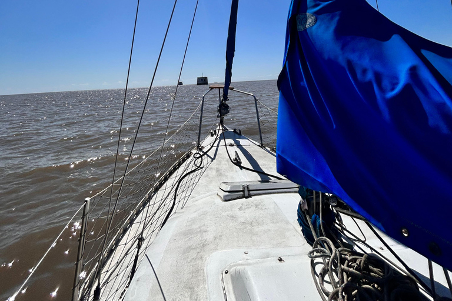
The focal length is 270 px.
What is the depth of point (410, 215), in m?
0.89
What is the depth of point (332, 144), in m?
1.02
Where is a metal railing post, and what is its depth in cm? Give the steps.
Position in the image: (201, 118)
Endpoints: (198, 147), (209, 89)
Apparent size = √((209 - 198)² + (147 - 89)²) = 59 px
Physical size ≈ 62.3 cm
Depth = focal length × physical size / apparent size = 270 × 62.3 / 59 = 285.1 cm
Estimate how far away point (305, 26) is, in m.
1.10
